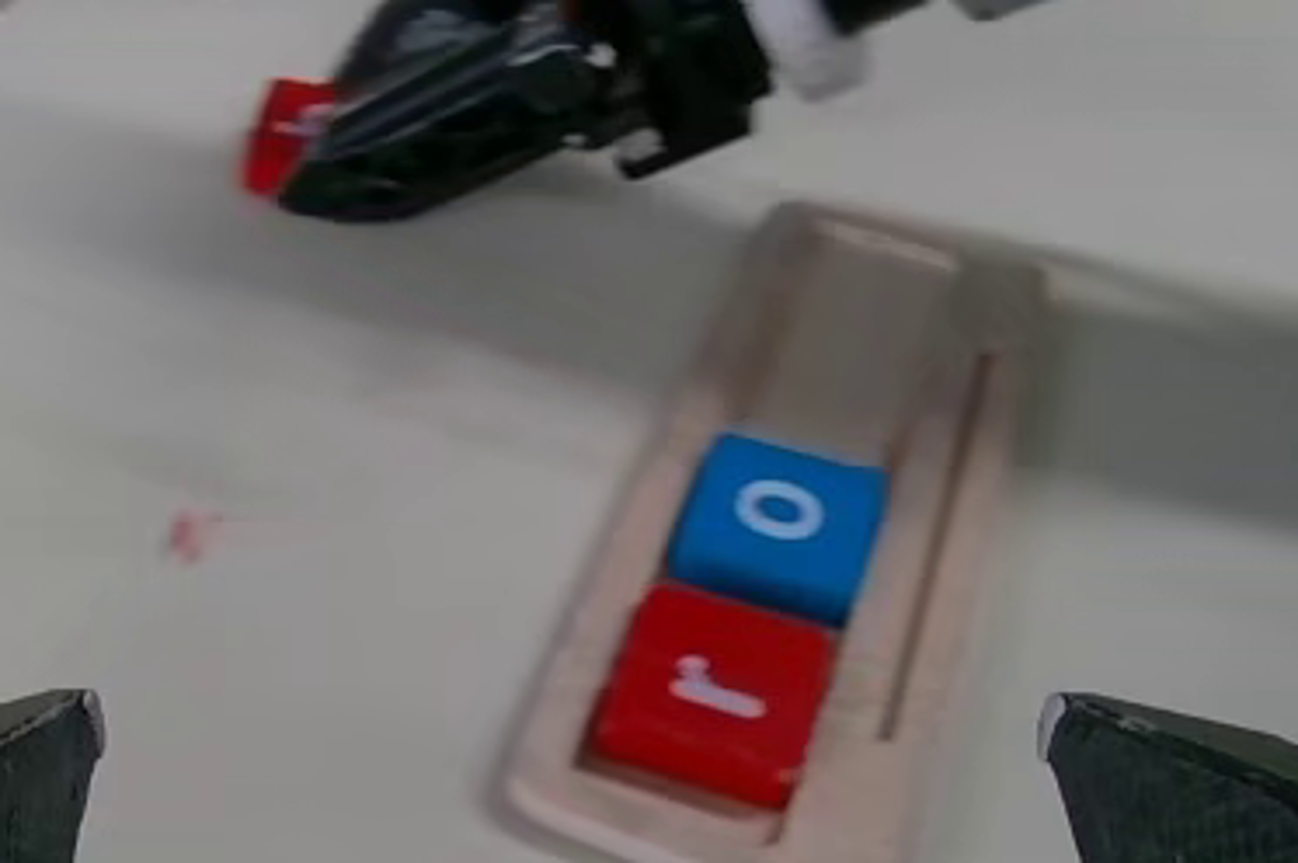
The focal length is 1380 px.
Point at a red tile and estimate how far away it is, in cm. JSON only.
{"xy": [711, 701], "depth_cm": 20.4}
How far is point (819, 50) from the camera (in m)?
0.238
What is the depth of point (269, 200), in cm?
28.2
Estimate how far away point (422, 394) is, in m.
0.251
